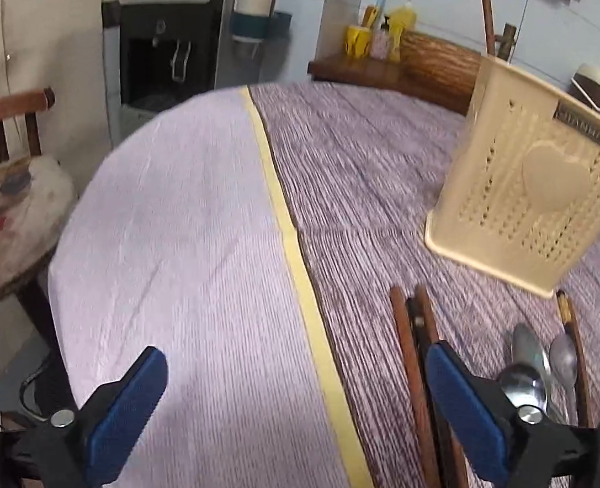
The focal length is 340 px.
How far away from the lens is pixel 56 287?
0.573ft

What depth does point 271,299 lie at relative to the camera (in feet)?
0.64

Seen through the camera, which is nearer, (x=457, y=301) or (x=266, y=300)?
(x=266, y=300)

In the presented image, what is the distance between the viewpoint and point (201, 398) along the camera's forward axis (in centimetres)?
14.3

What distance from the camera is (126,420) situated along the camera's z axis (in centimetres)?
7.4

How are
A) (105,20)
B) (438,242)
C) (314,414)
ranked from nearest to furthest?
(314,414) → (438,242) → (105,20)

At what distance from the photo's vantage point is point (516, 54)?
0.89 m

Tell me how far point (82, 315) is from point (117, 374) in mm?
46

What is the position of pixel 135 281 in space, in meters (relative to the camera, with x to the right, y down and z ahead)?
(-0.100, 0.022, 0.188)

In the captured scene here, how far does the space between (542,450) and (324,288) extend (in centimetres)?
16.5

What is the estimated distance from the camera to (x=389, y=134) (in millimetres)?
433

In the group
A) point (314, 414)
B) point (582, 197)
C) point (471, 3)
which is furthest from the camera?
point (471, 3)

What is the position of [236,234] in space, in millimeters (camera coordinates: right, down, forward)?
(-44, -7, 233)

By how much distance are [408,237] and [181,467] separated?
0.739 ft

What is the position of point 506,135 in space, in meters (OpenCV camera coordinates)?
(0.132, -0.070, 0.179)

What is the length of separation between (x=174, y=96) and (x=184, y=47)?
142mm

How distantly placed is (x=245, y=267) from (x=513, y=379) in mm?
175

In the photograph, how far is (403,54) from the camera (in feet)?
2.67

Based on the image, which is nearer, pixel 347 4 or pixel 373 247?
pixel 373 247

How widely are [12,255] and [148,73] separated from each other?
2.140 ft

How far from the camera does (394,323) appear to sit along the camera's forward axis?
0.643 feet

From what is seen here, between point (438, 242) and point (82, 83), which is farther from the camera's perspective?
point (82, 83)

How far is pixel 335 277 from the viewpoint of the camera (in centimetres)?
21.8
